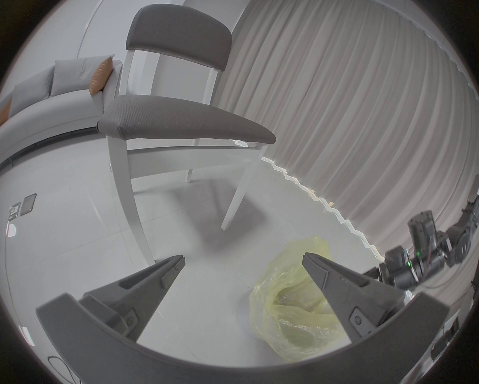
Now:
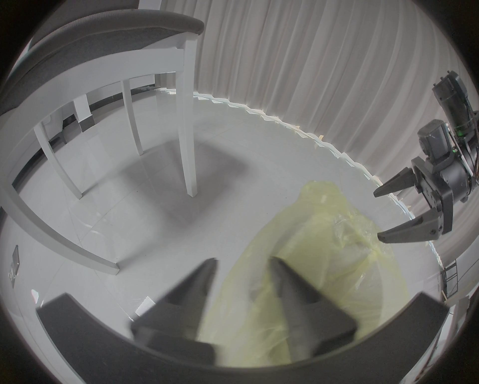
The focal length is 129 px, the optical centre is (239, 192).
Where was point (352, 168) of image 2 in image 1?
[352, 235]
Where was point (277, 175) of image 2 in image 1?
[286, 230]
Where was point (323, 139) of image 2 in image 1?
[332, 206]
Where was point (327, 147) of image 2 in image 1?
[334, 212]
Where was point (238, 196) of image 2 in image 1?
[256, 239]
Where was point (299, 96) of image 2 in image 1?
[319, 165]
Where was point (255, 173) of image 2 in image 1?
[271, 225]
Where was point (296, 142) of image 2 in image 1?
[307, 204]
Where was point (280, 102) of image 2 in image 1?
[302, 166]
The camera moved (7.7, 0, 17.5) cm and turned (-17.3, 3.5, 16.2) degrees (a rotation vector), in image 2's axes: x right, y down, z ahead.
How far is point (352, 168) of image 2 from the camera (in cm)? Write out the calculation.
In image 1: (352, 235)
Lens distortion: too large to triangulate
Depth ≈ 88.8 cm
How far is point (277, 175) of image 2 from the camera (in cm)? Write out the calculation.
In image 1: (286, 230)
Lens distortion: small
Without the rotation = (286, 230) rotated by (17.3, -3.5, -16.2) degrees = (279, 177)
Parallax in x = 279 - 277 = 2 px, too small to triangulate
Depth ≈ 58.3 cm
